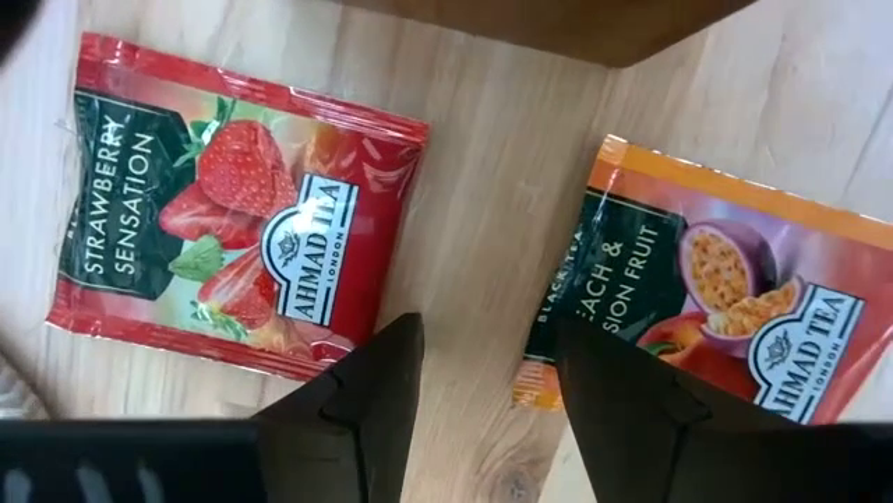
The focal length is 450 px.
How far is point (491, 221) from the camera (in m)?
0.089
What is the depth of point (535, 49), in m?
0.081
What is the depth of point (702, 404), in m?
0.062
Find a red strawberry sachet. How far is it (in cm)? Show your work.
Location: (228, 246)
Opposite edges: (83, 181), (387, 265)
Size in the image = sqrt((387 - 83)^2 + (265 - 181)^2) = 315 px
Real size: about 5.9 cm
Distance = focal length * real size / size in the image = 450 * 5.9 / 315 = 8.4 cm
